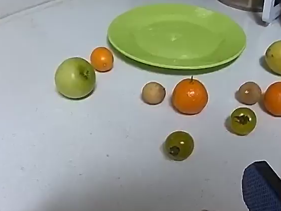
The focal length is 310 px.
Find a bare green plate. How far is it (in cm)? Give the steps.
Pixel: (144, 47)
Opposite edges: (107, 35), (246, 39)
Span in pixels = sqrt((246 - 107)^2 + (39 - 35)^2) = 139 px
Physical span: about 22.1 cm
Depth = focal length * physical span / span in pixels = 310 * 22.1 / 139 = 49.3 cm
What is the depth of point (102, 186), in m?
0.274
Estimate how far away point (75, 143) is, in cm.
32.2
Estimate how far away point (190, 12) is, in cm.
55.8
